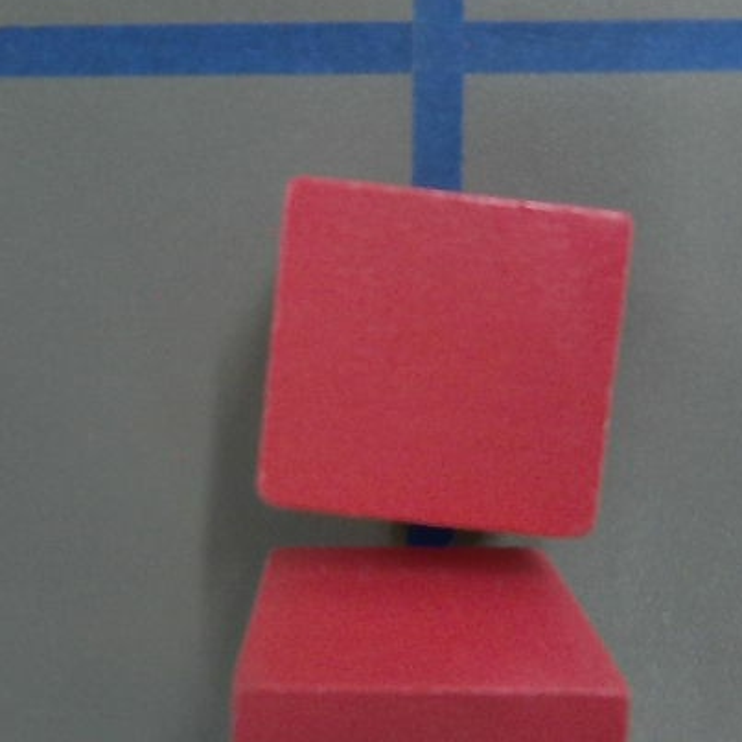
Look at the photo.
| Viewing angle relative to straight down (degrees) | 4° |
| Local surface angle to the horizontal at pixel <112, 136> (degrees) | 0° |
